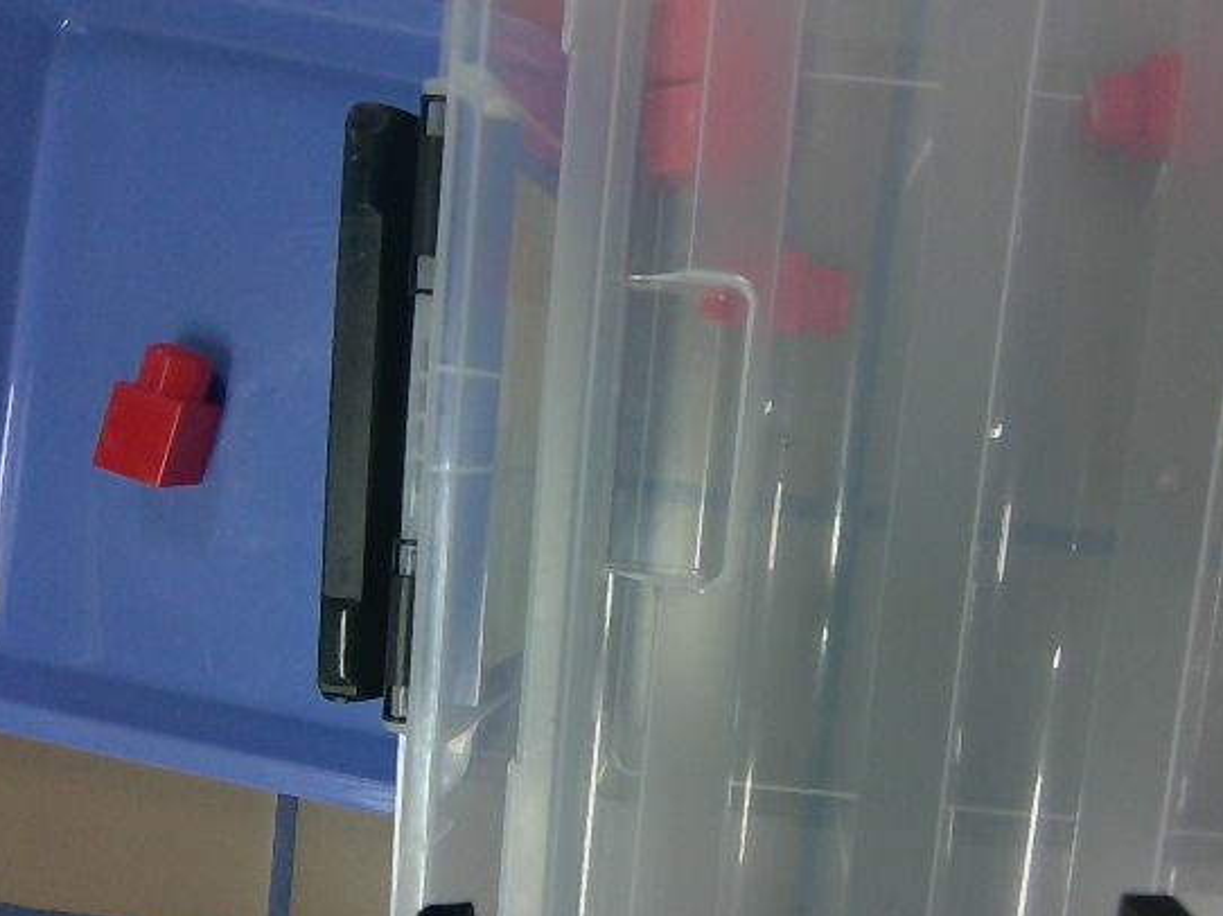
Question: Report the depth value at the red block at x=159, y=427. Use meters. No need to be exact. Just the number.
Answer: 0.43

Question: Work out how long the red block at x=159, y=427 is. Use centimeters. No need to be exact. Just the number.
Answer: 6

